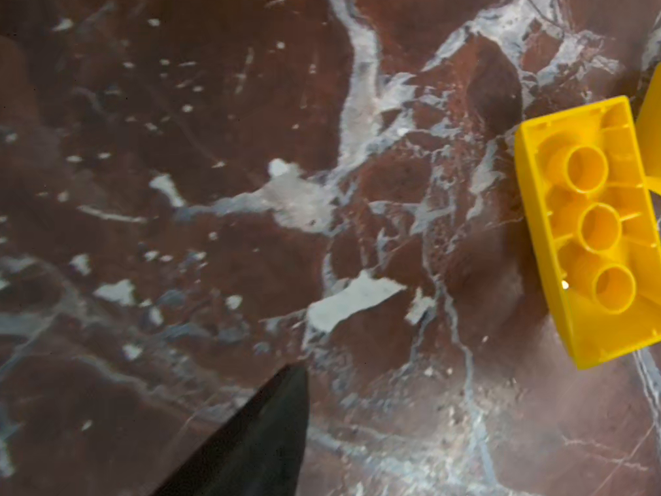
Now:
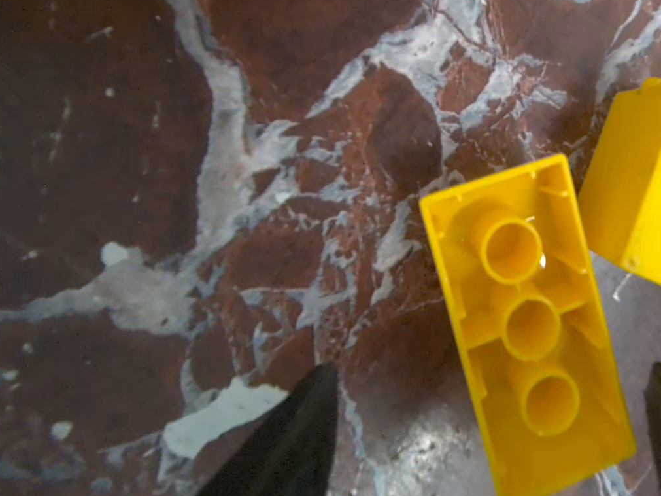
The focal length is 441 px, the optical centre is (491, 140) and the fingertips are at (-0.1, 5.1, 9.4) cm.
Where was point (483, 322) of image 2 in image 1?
[563, 223]
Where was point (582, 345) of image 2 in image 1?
[638, 246]
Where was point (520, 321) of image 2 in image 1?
[590, 225]
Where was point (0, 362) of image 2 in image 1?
[193, 245]
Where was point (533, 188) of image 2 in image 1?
[602, 123]
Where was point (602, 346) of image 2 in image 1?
[654, 246]
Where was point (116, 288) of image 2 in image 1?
[278, 194]
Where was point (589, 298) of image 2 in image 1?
[644, 209]
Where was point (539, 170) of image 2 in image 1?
[607, 107]
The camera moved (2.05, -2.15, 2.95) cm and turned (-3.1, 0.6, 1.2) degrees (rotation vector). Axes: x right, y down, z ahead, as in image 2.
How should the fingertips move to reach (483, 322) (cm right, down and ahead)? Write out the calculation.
Same point in image 1: (563, 223)
Lens distortion: small
With the camera's turn undone = (563, 223) rotated by (3.1, -0.6, -1.2) degrees = (559, 197)
Shift in y = 197 - 322 = -125 px
Pixels from centre = 197 - 140 = 57 px
Depth = (focal length · move down - pixels from centre · move ahead) / shift = (441 · (-2.15) - 57 · 2.95) / (-125) = (-948.15 - 168.15) / (-125) = -1116.3 / (-125) = 8.9 cm
Right of the camera ≈ -0.2 cm
Down from the camera ≈ 3.5 cm
From the fingertips = (right, down, depth) - fingertips = (-0.2, 3.5, 8.9) - (-0.1, 5.1, 9.4) = (-0.1, -1.6, -0.5) cm
Would closing now pinch that exact spot? maybe
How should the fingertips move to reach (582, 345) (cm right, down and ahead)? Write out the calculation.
Same point in image 1: (638, 246)
Lens distortion: small
With the camera's turn undone = (638, 246) rotated by (3.1, -0.6, -1.2) degrees = (633, 218)
Shift in y = 218 - 345 = -127 px
Pixels from centre = 218 - 140 = 78 px
Depth = (focal length · move down - pixels from centre · move ahead) / shift = (441 · (-2.15) - 78 · 2.95) / (-127) = (-948.15 - 230.1) / (-127) = -1178.25 / (-127) = 9.3 cm
Right of the camera ≈ 1.9 cm
Down from the camera ≈ 4.0 cm
From the fingertips = (right, down, depth) - fingertips = (1.9, 4.0, 9.3) - (-0.1, 5.1, 9.4) = (2.0, -1.1, -0.1) cm
Would closing now pinch that exact spot? maybe
